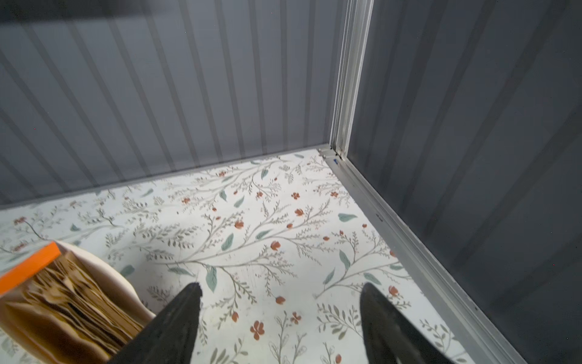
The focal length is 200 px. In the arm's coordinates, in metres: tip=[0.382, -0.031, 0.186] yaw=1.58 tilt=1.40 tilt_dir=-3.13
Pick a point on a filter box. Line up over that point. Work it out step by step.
Filter box: pixel (63, 302)
Spot straight below the gripper: below the image
Gap right in the image ≈ -0.187 m
Gap up in the image ≈ 0.036 m
Image right, in the arm's axes = (cos(yaw), sin(yaw)) = (cos(1.58), sin(1.58)) = (-0.009, 1.000)
Image up, in the arm's axes = (-sin(yaw), cos(yaw)) = (-1.000, -0.009)
Move = gap right × image right + gap up × image up = -0.187 × (-0.009, 1.000) + 0.036 × (-1.000, -0.009) = (-0.034, -0.187) m
New position = tip + move = (0.382, -0.031) + (-0.034, -0.187) = (0.348, -0.218) m
Length of the move = √((-0.034)² + (-0.187)²) = 0.190 m
Lined up to begin with (within 0.02 m)? 0.190 ≥ 0.02, so no
